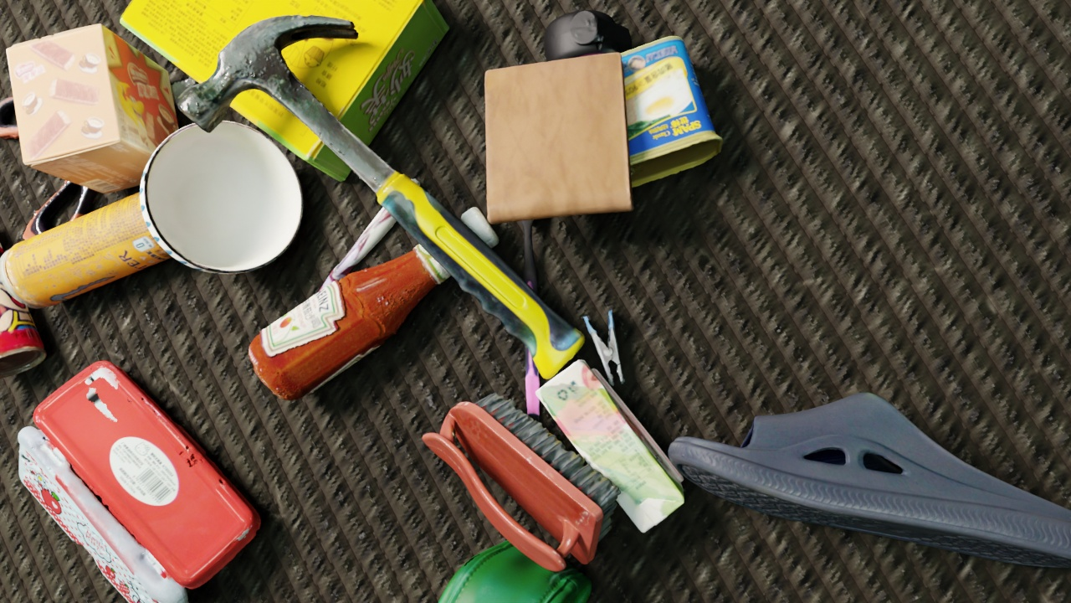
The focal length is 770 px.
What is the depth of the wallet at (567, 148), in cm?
53.5
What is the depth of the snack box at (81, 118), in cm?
60.9
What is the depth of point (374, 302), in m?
0.56
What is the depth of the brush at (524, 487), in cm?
53.8
